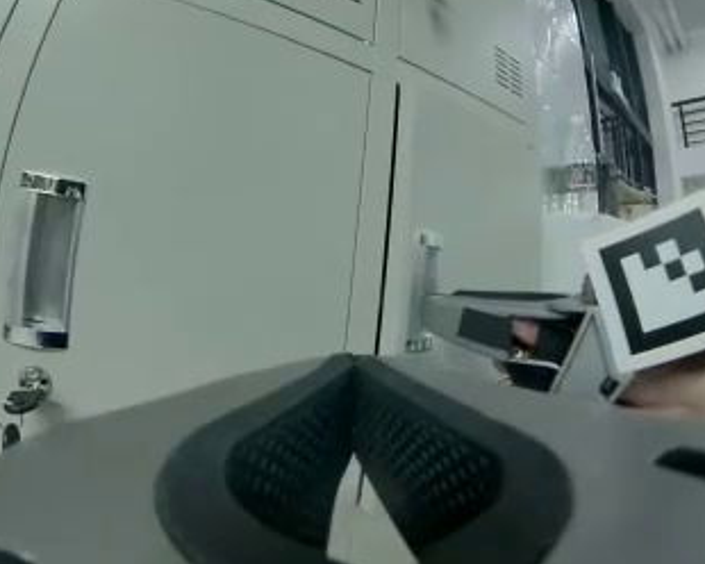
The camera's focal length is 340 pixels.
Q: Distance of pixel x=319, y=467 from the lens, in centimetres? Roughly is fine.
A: About 10 cm.
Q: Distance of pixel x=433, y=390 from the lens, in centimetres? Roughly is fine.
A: About 9 cm.
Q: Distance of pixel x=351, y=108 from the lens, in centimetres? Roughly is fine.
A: About 27 cm.
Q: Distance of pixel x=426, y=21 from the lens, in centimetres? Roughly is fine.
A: About 31 cm.
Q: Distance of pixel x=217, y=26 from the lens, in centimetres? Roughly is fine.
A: About 20 cm.
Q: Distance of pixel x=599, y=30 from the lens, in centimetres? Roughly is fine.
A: About 278 cm.
